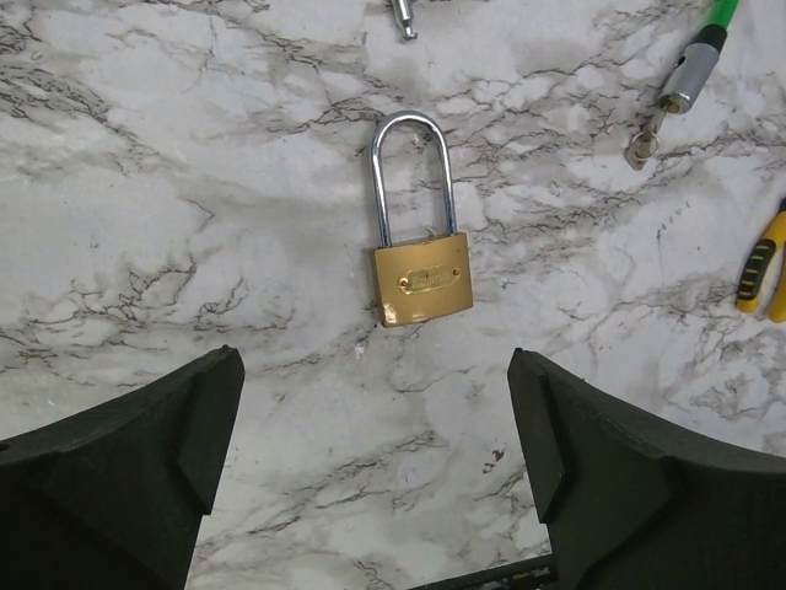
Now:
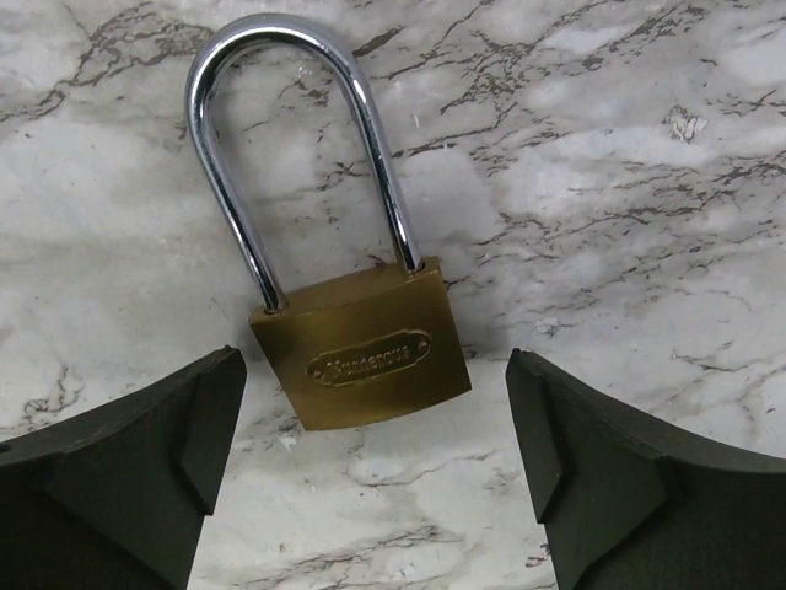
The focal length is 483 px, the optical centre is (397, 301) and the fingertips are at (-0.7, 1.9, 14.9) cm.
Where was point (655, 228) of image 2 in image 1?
[547, 234]
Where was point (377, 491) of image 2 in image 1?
[403, 396]
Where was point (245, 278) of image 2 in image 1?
[364, 233]
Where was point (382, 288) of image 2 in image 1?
[440, 239]
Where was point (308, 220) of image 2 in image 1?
[403, 206]
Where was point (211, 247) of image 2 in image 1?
[353, 213]
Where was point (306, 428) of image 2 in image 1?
[385, 326]
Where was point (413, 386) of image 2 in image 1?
[447, 298]
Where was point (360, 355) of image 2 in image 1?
[426, 275]
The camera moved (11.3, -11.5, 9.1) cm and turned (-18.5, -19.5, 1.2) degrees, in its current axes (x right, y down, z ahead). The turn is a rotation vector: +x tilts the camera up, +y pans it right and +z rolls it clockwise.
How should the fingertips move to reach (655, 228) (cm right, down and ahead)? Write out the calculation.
In image 1: (547, 234)
Lens distortion: small
Corrected for the turn = (547, 234) rotated by (18.5, 19.5, -1.2) degrees = (790, 19)
Parallax in y = 19 - 228 = -209 px
Pixels from centre = 19 - 301 = -282 px
Depth = (focal length · move down - pixels from centre · move ahead) / parallax = (483 · (-11.5) - (-282) · 9.1) / (-209) = (-5554.5 - (-2566.2)) / (-209) = -2988.3 / (-209) = 14.3 cm
Right of the camera = (x - centre x) · depth / focal length = (655 - 397) · 14.3 / 483 = 7.6 cm
Down from the camera = (y - centre y) · depth / focal length = (228 - 301) · 14.3 / 483 = -2.2 cm
Offset = (right, down, depth) - fingertips = (7.6, -2.2, 14.3) - (-0.7, 1.9, 14.9) = (8.3, -4.1, -0.6) cm
Between the fingers? no
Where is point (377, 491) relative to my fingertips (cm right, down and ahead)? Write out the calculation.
In image 1: (403, 396)
Lens distortion: small
Corrected for the turn = (403, 396) rotated by (18.5, 19.5, -1.2) degrees = (576, 236)
Parallax in y = 236 - 491 = -255 px
Pixels from centre = 236 - 301 = -65 px
Depth = (focal length · move down - pixels from centre · move ahead) / parallax = (483 · (-11.5) - (-65) · 9.1) / (-255) = (-5554.5 - (-591.5)) / (-255) = -4963 / (-255) = 19.5 cm
Right of the camera = (x - centre x) · depth / focal length = (377 - 397) · 19.5 / 483 = -0.8 cm
Down from the camera = (y - centre y) · depth / focal length = (491 - 301) · 19.5 / 483 = 7.7 cm
Offset = (right, down, depth) - fingertips = (-0.8, 7.7, 19.5) - (-0.7, 1.9, 14.9) = (-0.1, 5.8, 4.6) cm
Between the fingers? no
